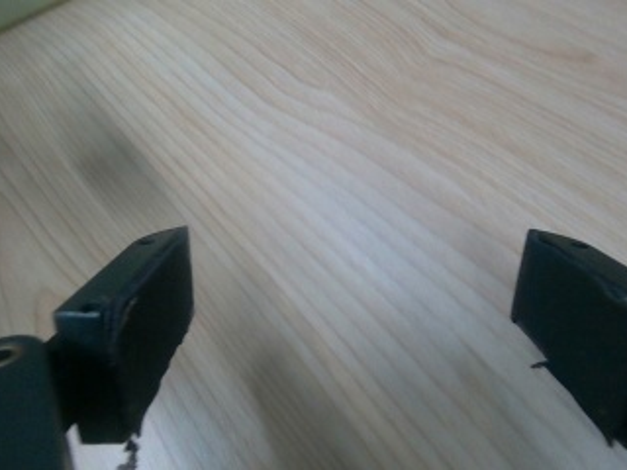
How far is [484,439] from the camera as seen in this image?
0.109 meters

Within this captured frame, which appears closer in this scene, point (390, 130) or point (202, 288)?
point (202, 288)

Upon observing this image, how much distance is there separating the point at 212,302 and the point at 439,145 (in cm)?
10.0

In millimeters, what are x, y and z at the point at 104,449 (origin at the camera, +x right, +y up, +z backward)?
(-52, -53, -104)

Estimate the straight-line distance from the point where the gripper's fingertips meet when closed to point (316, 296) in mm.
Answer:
25

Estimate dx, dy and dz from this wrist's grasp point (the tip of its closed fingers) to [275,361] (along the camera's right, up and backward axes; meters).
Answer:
(-0.019, -0.030, -0.010)

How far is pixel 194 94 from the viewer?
0.607 ft

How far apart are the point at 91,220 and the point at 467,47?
0.566 ft

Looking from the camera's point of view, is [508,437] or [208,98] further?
[208,98]

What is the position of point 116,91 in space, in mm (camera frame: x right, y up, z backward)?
(-88, 65, -190)

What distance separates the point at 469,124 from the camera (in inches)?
6.53

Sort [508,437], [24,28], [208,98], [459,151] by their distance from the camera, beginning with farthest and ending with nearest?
[24,28] → [208,98] → [459,151] → [508,437]

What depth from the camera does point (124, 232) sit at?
0.150m

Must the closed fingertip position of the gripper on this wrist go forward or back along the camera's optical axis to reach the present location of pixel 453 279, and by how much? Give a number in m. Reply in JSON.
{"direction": "forward", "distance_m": 0.020}

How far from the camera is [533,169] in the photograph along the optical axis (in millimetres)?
152

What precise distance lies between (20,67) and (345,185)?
0.569ft

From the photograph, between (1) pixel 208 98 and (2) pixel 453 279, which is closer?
(2) pixel 453 279

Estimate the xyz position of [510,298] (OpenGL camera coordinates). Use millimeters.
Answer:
(59, -19, -128)

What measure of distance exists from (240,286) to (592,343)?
3.74 inches

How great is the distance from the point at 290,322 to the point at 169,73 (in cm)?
13.4

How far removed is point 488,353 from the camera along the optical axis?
12.0 cm

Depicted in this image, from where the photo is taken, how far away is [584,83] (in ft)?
0.569

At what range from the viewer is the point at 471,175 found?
6.01 inches

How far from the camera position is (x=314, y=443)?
0.365 ft

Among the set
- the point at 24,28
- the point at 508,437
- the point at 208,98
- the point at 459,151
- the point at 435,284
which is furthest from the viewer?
the point at 24,28

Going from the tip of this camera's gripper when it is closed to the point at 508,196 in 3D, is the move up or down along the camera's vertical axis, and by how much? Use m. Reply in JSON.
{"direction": "up", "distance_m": 0.020}

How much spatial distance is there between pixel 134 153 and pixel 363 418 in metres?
0.130
